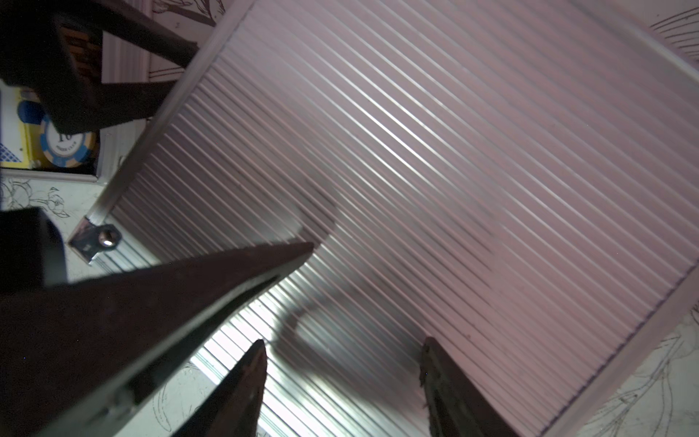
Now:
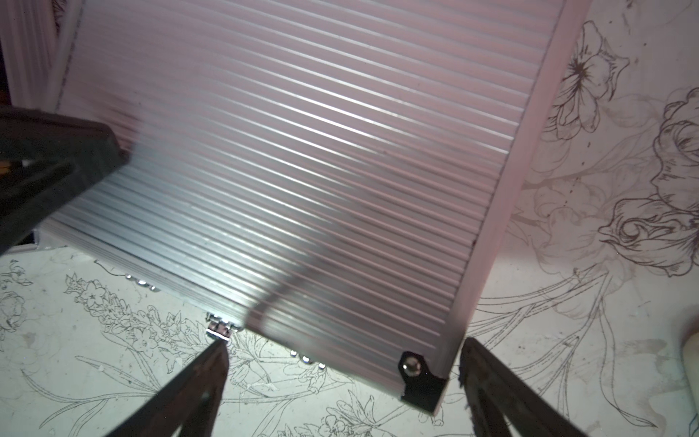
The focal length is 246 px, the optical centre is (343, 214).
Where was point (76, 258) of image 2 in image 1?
hidden
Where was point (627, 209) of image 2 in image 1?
out of view
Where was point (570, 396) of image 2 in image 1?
out of view
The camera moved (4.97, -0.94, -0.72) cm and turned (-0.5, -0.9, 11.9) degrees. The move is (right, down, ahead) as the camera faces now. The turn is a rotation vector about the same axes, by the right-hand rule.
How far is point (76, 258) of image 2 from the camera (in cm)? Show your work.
Match in image 1: hidden, so can't triangulate
Depth by eye ~ 19.2 cm
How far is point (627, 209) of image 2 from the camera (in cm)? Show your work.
Match in image 1: out of view, so can't triangulate
Depth by eye ~ 14.5 cm
